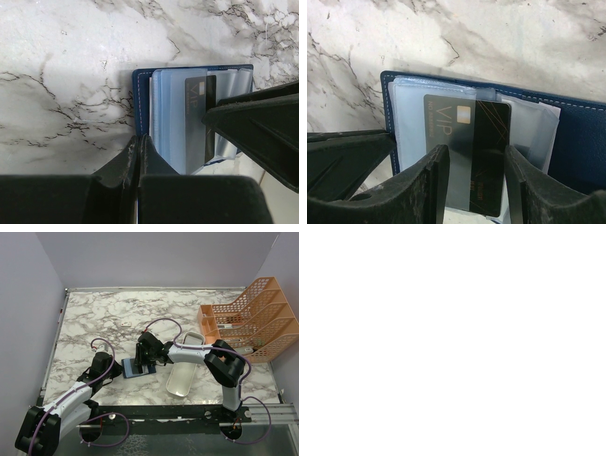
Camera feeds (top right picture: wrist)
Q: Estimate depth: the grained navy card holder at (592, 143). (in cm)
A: About 12.0 cm
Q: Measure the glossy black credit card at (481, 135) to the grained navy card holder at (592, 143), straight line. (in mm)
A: About 63 mm
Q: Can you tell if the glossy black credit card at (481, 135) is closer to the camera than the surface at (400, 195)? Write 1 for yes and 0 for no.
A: 0
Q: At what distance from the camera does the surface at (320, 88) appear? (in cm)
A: About 25.4 cm
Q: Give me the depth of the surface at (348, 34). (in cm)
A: About 20.6 cm
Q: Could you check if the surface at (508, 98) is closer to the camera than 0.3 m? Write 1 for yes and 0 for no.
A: 1
